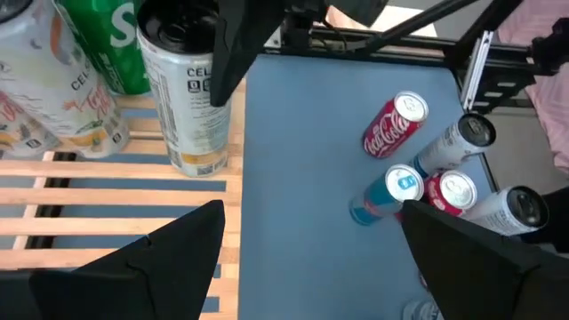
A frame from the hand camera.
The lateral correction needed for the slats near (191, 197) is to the left.
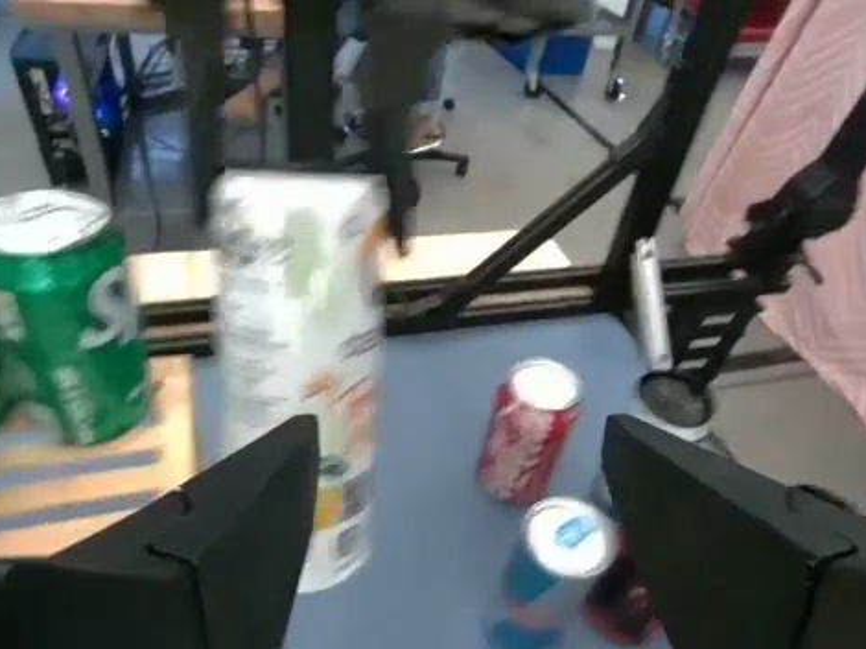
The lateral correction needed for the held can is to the left.
